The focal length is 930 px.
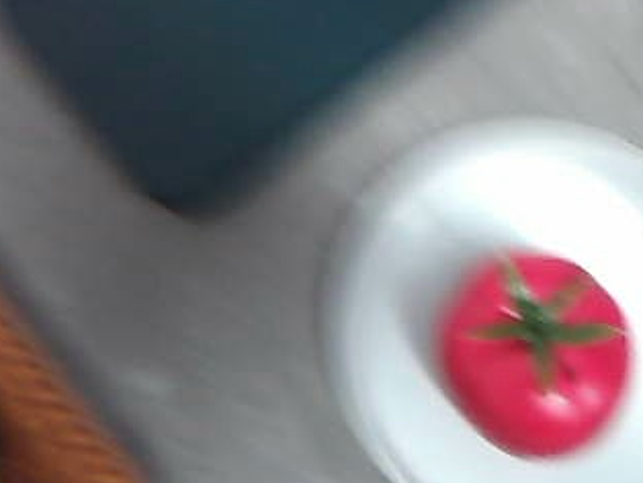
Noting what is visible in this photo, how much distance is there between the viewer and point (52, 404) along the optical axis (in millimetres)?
347

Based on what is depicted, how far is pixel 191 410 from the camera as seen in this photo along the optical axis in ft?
1.34

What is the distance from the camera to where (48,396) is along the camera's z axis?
348 millimetres

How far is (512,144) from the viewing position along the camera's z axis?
0.43 m

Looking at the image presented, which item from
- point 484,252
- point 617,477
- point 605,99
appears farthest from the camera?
point 605,99

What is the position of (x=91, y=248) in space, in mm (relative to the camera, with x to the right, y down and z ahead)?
(-104, 4, 439)

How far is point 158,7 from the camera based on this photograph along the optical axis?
477 mm

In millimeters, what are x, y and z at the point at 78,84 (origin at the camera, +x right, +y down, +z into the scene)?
(-113, -73, 462)

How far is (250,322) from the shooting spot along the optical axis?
16.62 inches

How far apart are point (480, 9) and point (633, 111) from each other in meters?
0.09

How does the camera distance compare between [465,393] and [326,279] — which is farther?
[326,279]

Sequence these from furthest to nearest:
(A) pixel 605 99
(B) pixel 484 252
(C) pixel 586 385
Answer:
(A) pixel 605 99
(B) pixel 484 252
(C) pixel 586 385

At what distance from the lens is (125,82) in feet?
1.52

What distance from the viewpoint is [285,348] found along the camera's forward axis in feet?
1.37

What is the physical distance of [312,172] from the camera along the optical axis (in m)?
0.45

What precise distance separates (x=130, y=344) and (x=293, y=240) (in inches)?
3.39

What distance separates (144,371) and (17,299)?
2.59 inches

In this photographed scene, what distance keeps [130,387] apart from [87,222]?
0.08 meters

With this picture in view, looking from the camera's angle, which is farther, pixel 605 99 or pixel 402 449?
pixel 605 99

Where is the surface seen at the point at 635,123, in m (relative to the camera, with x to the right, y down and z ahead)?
(0.153, -0.058, 0.446)

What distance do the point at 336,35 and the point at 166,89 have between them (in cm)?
8.5

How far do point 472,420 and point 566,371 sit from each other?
4.9 cm

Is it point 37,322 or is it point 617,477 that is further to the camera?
point 37,322
